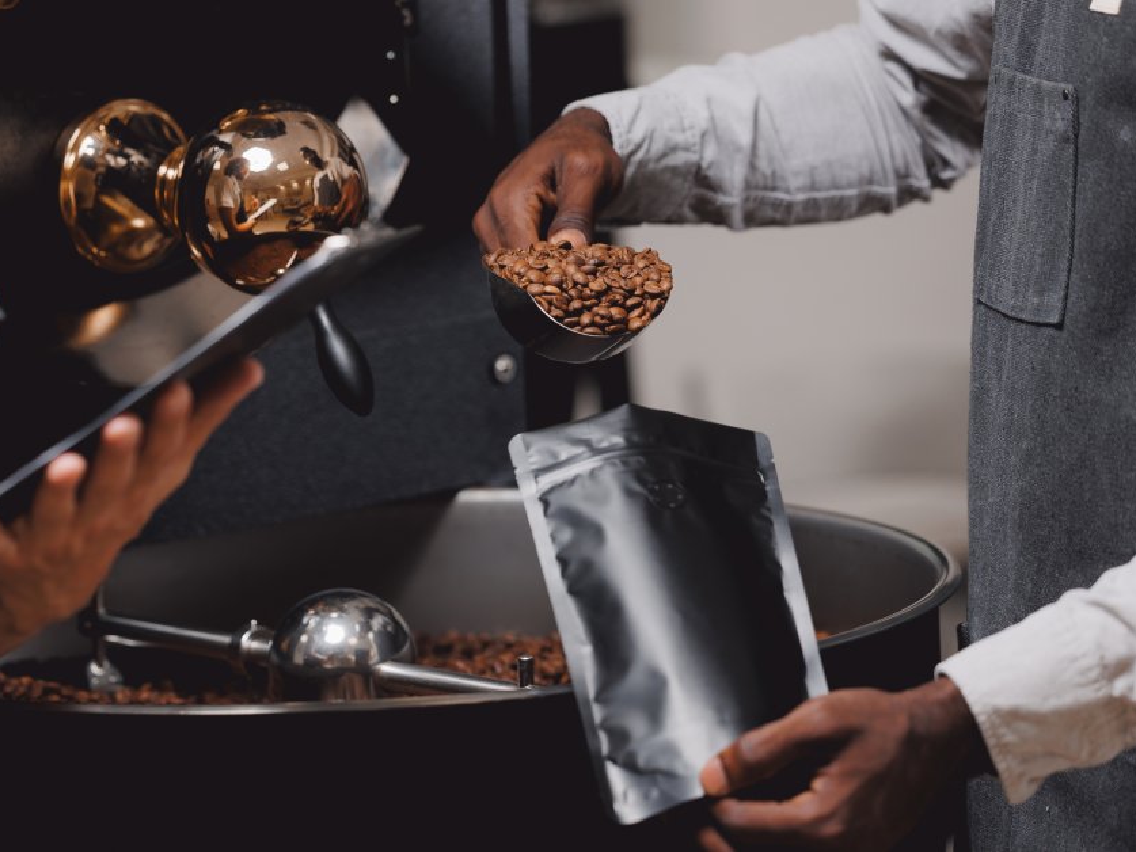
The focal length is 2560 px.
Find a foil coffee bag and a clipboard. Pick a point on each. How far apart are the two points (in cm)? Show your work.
Foil coffee bag: at (665, 592), depth ≈ 129.8 cm
Clipboard: at (21, 485), depth ≈ 114.2 cm
Gap in the image plane ≈ 30.6 cm
Depth gap = 129.8 - 114.2 = 15.6 cm
Distance = √(gap in the image plane² + depth gap²) = √(30.6² + 15.6²) = 34.3 cm
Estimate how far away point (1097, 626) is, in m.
1.315
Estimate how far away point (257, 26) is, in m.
1.739
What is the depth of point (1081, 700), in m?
1.311
